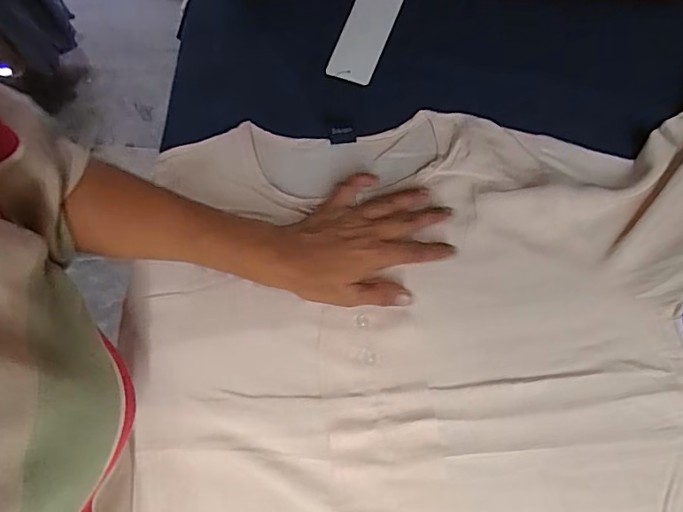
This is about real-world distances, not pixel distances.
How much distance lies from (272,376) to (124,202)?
177 millimetres

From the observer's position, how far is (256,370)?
15.93 inches

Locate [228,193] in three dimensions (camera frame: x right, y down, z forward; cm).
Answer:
(-10.3, -5.6, 44.8)

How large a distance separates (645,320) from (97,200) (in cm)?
43.5

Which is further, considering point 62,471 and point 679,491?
point 679,491

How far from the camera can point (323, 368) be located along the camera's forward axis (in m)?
0.405

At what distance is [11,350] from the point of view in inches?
8.57

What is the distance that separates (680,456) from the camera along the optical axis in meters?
0.387

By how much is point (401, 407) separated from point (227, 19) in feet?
1.333

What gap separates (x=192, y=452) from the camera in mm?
379

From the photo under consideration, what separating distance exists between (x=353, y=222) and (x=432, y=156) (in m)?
0.122

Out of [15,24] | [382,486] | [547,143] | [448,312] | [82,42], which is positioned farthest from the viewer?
[82,42]

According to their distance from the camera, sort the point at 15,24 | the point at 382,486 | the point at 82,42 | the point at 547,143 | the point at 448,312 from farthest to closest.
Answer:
the point at 82,42 > the point at 15,24 > the point at 547,143 > the point at 448,312 > the point at 382,486

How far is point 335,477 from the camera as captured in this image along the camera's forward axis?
14.82 inches

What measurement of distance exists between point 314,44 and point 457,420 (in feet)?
1.211

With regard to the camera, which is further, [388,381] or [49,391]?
[388,381]

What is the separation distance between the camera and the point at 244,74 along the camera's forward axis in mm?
488

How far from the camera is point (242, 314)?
0.421 m

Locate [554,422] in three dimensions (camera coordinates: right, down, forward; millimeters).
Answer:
(167, 130, 394)

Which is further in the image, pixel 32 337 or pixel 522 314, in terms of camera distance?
pixel 522 314

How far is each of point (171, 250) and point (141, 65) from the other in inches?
59.69

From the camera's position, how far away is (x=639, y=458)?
1.269 ft

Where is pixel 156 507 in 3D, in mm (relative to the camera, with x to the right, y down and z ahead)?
(-140, 190, 364)
